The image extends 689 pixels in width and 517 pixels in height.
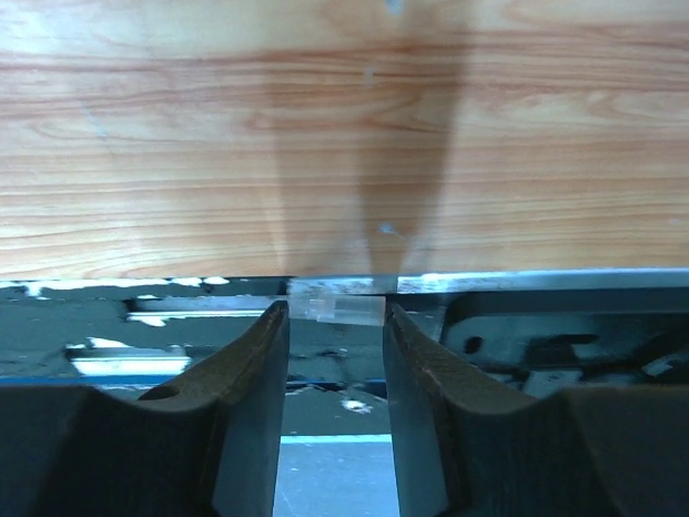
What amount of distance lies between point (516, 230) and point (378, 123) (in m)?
0.05

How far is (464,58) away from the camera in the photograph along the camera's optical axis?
0.295 feet

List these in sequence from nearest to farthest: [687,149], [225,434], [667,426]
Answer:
1. [667,426]
2. [225,434]
3. [687,149]

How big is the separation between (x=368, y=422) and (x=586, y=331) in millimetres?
105

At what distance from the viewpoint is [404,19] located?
0.277 feet

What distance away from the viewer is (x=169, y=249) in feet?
0.42

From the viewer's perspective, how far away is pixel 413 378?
0.278 ft

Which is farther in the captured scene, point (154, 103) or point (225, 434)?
point (154, 103)

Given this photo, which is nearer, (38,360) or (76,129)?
(76,129)

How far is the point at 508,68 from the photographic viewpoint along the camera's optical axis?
0.300 feet

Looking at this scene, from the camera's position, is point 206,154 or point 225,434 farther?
point 206,154

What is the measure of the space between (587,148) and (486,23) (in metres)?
0.04

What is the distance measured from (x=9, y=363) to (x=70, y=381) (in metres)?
0.02

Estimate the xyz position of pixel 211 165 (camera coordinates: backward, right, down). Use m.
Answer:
(-0.108, -0.034, -0.023)

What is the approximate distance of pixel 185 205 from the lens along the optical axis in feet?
0.39

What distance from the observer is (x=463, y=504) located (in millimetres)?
61

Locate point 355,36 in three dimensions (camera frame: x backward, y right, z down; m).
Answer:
(-0.087, 0.002, -0.045)

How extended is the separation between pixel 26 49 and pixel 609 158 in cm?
13.5

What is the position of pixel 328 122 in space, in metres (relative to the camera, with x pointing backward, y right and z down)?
(-0.100, -0.004, -0.032)

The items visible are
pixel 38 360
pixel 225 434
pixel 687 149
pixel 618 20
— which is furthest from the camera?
pixel 38 360

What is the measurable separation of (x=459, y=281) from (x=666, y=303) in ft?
0.24

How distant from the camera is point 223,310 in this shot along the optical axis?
0.15m

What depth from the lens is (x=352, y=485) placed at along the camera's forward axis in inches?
10.95
